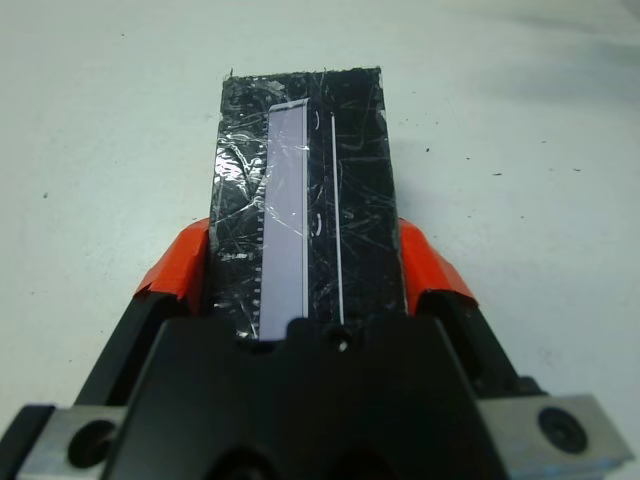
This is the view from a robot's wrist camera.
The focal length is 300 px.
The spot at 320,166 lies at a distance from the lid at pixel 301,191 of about 0.5 inches.
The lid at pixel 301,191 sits 4.3 inches from the camera.
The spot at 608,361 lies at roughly 4.7 inches from the camera.
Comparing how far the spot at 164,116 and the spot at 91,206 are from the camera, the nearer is the spot at 91,206.
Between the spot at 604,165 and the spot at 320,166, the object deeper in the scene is the spot at 604,165.
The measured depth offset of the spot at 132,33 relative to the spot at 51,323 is 3.2 inches.
